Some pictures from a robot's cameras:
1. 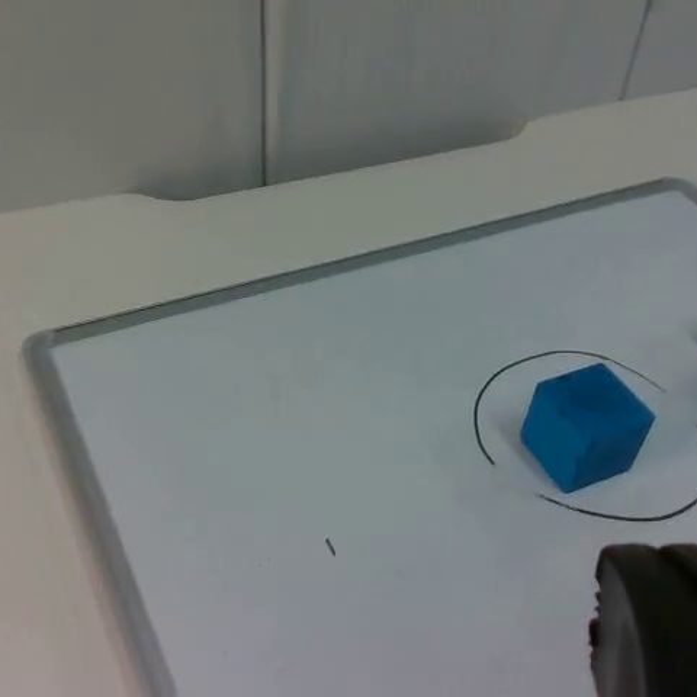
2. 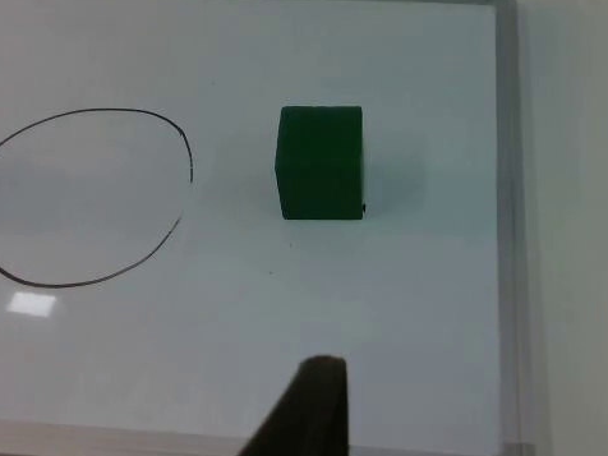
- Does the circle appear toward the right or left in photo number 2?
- Left
